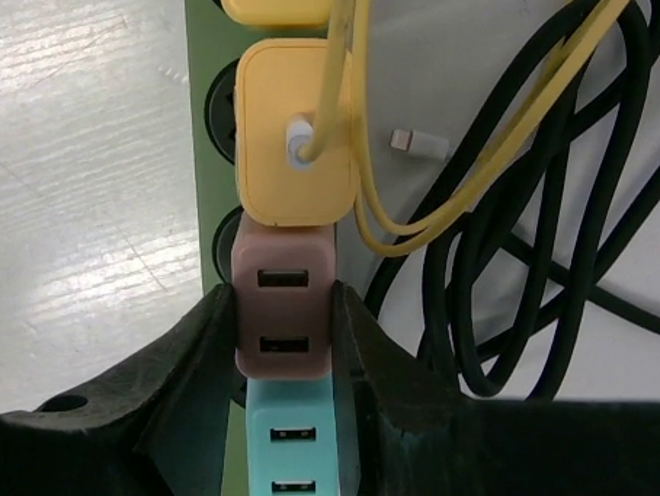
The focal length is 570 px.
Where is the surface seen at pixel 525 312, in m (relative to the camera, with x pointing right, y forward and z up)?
(0.075, 0.222, -0.024)

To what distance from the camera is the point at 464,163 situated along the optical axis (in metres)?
0.193

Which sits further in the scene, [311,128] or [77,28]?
[77,28]

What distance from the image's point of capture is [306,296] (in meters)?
0.141

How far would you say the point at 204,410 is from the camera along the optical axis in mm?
95

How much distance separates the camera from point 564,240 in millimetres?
226

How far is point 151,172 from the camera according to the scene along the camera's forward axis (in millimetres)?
199

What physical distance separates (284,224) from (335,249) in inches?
0.60

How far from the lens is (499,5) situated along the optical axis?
0.632ft

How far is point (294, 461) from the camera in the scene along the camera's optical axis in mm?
154

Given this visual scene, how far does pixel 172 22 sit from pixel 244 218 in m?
0.080

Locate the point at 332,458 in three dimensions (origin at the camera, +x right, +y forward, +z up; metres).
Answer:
(0.000, 0.155, -0.056)

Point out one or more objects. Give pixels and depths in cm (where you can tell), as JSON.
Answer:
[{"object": "thin yellow cable", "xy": [358, 57]}, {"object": "pink plug", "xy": [285, 304], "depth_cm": 14.2}, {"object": "coiled black cable", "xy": [554, 217]}, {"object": "teal plug", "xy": [292, 457], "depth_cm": 15.3}, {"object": "green power strip", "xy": [196, 101], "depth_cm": 16.6}]

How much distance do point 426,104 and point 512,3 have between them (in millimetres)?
43

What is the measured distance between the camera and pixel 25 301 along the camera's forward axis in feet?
0.695

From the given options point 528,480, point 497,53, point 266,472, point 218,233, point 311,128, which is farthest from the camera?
point 497,53

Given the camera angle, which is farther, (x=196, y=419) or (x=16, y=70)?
(x=16, y=70)

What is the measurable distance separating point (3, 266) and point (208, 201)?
0.299ft
